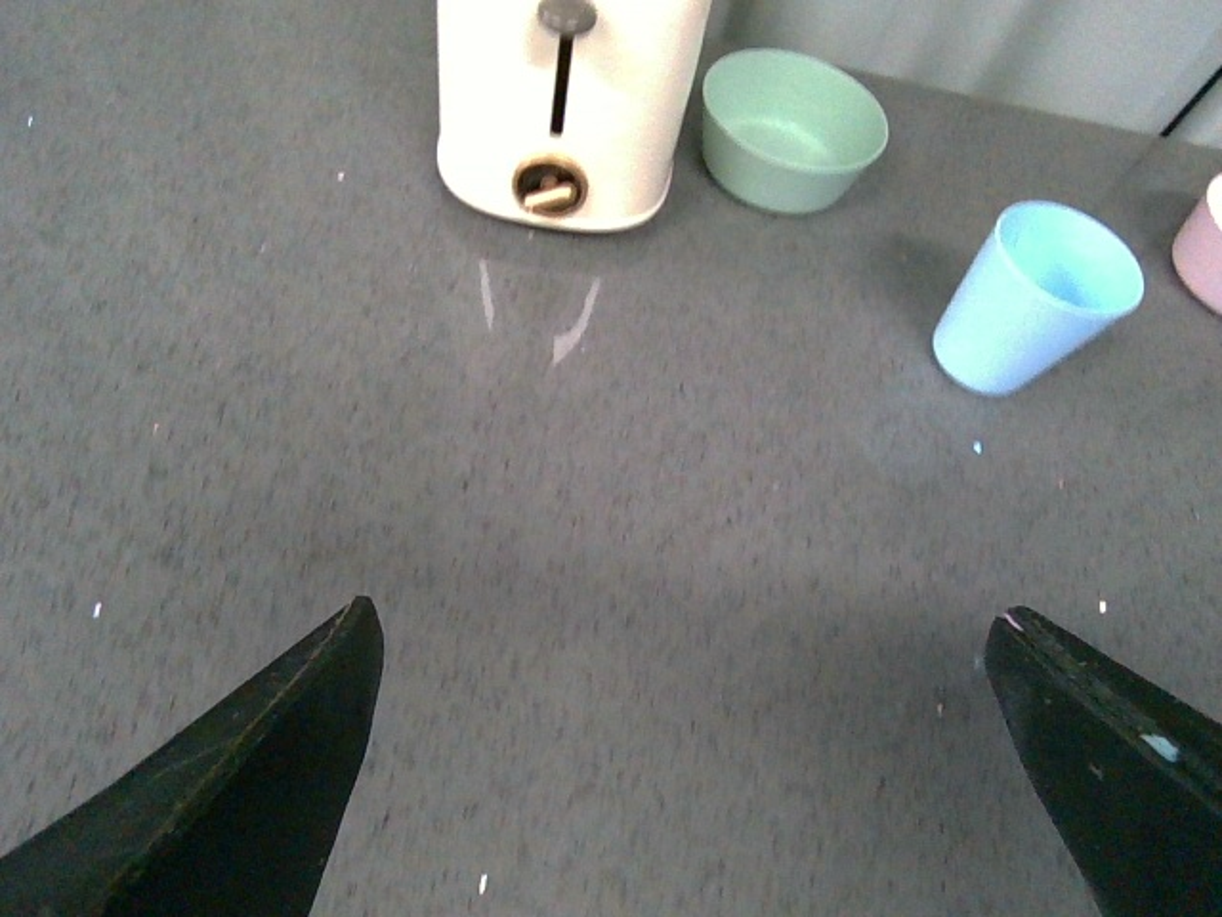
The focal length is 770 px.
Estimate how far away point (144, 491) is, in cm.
31.8
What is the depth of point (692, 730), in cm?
30.4
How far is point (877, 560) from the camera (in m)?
0.36
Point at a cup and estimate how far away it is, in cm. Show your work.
Location: (1024, 291)
Edges: (988, 240), (1067, 354)
Span in the image = √((1067 - 988)² + (354 - 240)²) = 139 px
True span ≈ 6.9 cm
Depth = focal length · true span / span in the image = 770 · 6.9 / 139 = 38.2 cm
